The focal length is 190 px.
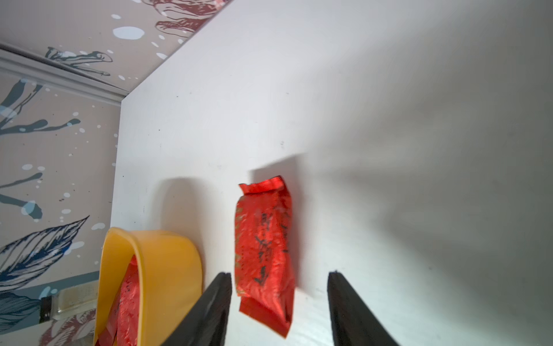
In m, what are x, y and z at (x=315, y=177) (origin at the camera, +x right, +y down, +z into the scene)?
(0.029, 0.004, 0.145)

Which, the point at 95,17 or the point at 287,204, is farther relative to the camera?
the point at 95,17

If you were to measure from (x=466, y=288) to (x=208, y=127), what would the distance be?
25.5 cm

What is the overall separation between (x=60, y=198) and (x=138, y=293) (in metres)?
0.483

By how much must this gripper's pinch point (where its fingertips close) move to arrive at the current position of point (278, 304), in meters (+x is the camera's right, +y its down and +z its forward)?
(0.001, 0.032, 0.033)

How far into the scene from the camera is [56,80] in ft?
1.507

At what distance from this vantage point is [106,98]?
538 mm

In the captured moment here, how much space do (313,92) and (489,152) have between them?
0.106 m

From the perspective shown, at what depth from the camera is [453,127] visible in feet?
0.321

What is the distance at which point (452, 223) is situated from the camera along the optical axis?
0.309 feet

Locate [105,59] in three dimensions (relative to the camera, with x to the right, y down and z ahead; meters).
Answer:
(-0.384, -0.231, 0.433)

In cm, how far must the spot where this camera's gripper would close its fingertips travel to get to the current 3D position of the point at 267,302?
5.4

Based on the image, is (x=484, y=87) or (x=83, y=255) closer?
(x=484, y=87)

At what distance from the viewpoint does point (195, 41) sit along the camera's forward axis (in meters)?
0.286

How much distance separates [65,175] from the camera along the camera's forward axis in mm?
490

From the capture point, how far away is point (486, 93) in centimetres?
9.2

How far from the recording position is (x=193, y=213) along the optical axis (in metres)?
0.249

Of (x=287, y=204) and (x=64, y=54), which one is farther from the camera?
(x=64, y=54)

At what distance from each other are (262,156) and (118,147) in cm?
52.6

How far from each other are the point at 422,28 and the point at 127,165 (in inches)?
21.82

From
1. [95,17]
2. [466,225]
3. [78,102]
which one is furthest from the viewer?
[78,102]

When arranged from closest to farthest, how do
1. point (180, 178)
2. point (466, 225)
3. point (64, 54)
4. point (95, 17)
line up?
point (466, 225)
point (180, 178)
point (95, 17)
point (64, 54)

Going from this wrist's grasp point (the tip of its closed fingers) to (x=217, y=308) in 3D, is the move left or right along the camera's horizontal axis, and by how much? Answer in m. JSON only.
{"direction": "left", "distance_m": 0.025}

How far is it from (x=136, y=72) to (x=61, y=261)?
474 millimetres

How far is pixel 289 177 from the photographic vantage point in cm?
16.0

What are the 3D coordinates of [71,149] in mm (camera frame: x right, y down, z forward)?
(-529, -51, 498)

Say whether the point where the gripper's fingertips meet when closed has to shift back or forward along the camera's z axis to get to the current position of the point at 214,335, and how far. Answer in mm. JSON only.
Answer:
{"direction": "back", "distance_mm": 18}
